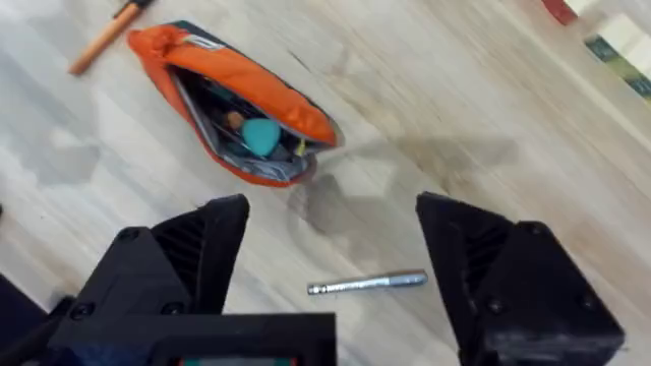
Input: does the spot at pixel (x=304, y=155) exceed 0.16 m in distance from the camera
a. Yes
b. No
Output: a
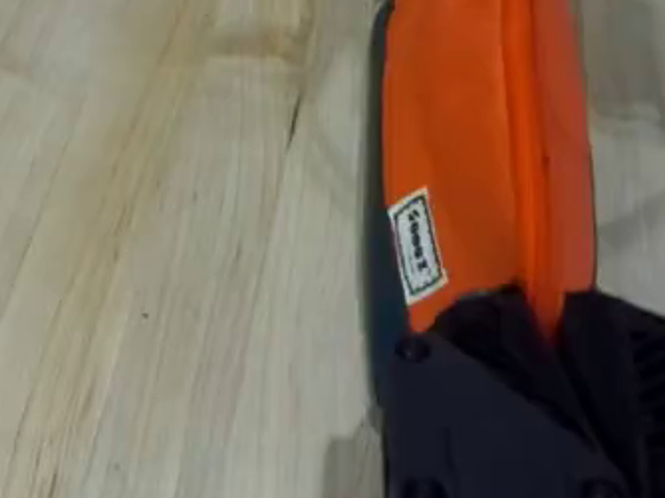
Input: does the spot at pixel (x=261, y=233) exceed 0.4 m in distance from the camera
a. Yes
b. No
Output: b
